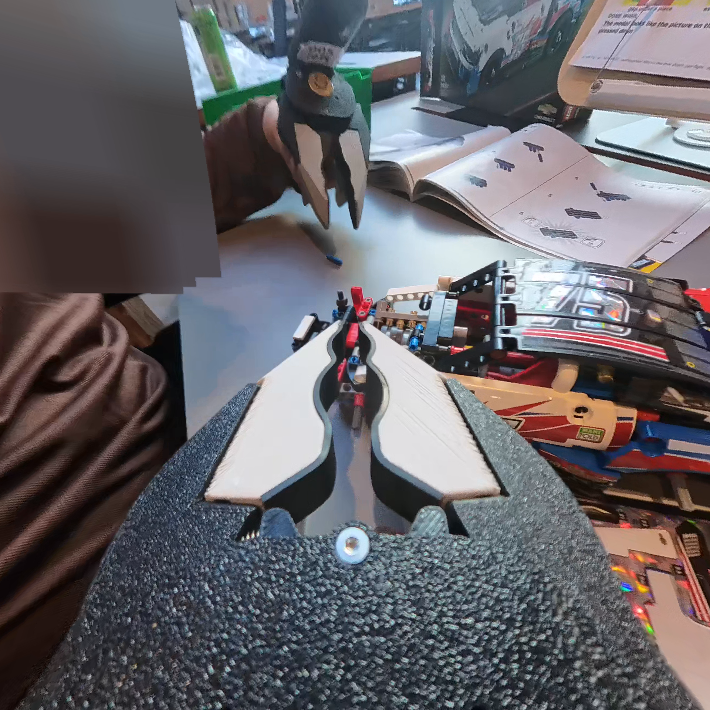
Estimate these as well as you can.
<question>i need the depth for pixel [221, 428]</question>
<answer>0.079 metres</answer>
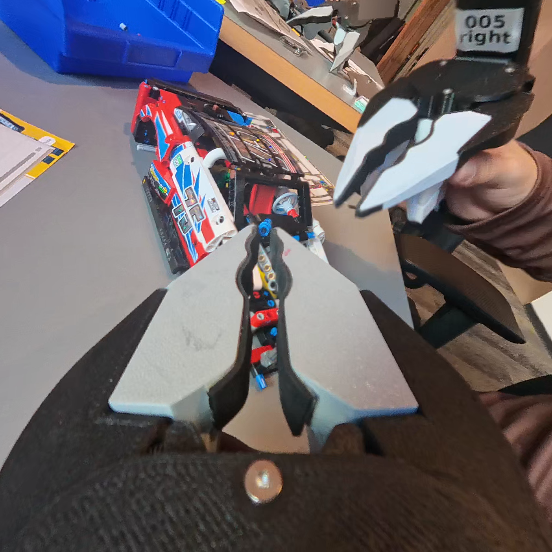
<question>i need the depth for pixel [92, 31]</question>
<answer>0.267 metres</answer>
